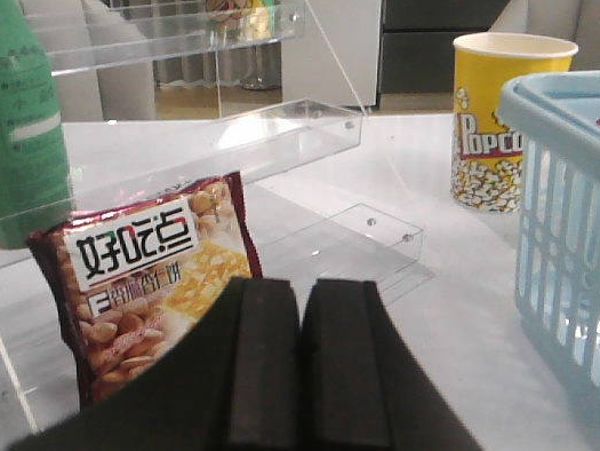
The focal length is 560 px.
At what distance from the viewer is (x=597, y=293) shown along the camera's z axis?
0.328 m

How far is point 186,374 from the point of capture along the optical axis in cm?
8.1

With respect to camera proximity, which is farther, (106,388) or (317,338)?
(106,388)

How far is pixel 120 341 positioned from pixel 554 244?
282 mm

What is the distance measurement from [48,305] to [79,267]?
0.173m

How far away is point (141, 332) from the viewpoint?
0.352 metres

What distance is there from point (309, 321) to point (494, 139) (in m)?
0.525

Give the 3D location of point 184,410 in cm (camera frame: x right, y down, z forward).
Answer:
(-1.5, 2.3, 7.3)

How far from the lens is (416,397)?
3.21 inches

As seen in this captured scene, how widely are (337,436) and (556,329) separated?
1.177ft

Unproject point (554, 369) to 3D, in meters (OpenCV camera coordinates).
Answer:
(0.177, 0.099, 0.398)

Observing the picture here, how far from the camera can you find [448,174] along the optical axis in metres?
0.713

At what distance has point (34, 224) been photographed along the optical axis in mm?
343

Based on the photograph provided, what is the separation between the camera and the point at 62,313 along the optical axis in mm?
331

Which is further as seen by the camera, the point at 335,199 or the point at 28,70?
the point at 335,199

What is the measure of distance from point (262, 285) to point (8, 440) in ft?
1.042

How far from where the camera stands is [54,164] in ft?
1.147

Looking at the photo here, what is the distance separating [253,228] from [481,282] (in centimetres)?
23.4

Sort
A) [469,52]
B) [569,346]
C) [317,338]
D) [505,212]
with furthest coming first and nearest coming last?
1. [505,212]
2. [469,52]
3. [569,346]
4. [317,338]

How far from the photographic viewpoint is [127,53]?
0.425m

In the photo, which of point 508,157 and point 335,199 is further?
point 335,199

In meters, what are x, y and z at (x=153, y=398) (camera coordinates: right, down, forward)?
(-0.019, 0.022, 0.075)

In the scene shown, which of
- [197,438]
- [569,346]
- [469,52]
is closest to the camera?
[197,438]
